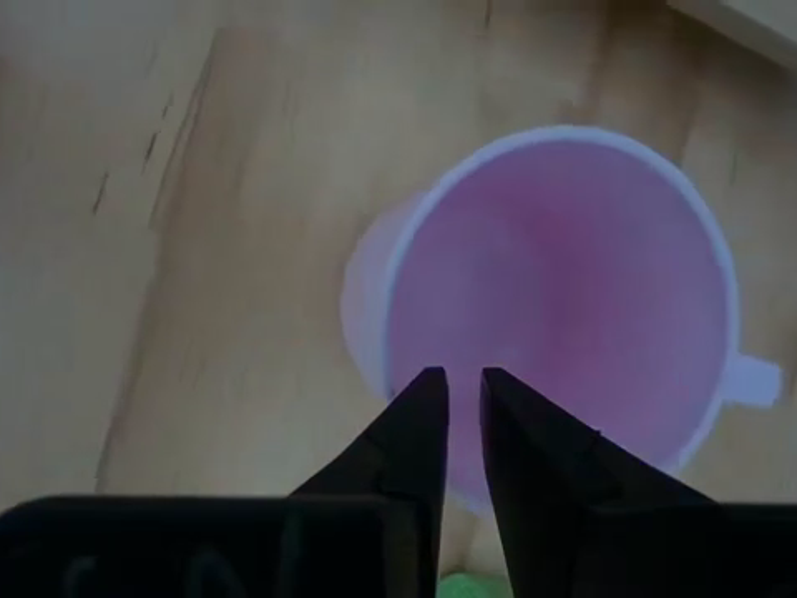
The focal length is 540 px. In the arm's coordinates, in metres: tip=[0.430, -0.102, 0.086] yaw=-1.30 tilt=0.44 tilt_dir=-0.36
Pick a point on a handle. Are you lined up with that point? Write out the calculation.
Handle: pixel (751, 387)
Going straight down, the gripper lands at: (378, 355)
Offset right in the image ~ 0.177 m
Offset up in the image ~ -0.021 m
Image right, in the arm's axes = (cos(yaw), sin(yaw)) = (cos(-1.30), sin(-1.30)) = (0.267, -0.964)
Image up, in the arm's axes = (-sin(yaw), cos(yaw)) = (0.964, 0.267)
Move = offset right * image right + offset up * image up = 0.177 * (0.267, -0.964) + (-0.021) * (0.964, 0.267) = (0.027, -0.176) m
Goal = tip + move = (0.430, -0.102) + (0.027, -0.176) = (0.457, -0.278) m
Length of the move = sqrt(0.027**2 + (-0.176)**2) = 0.178 m
Lined up (within 0.02 m)? 0.178 >= 0.02, so no
